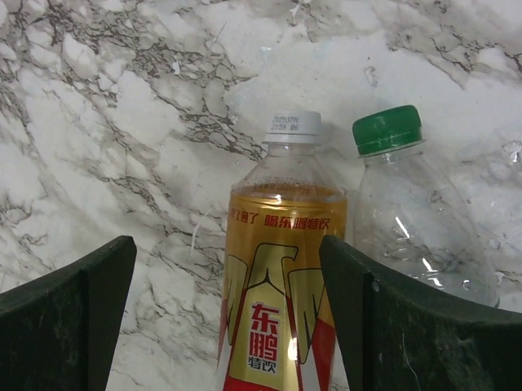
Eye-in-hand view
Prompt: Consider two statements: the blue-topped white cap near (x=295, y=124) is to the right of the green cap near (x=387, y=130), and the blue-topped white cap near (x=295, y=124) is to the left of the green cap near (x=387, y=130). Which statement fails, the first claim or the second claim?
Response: the first claim

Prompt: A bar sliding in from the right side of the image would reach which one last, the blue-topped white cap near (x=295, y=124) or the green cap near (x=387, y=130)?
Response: the blue-topped white cap

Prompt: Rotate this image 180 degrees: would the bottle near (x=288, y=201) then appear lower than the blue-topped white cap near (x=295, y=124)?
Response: no

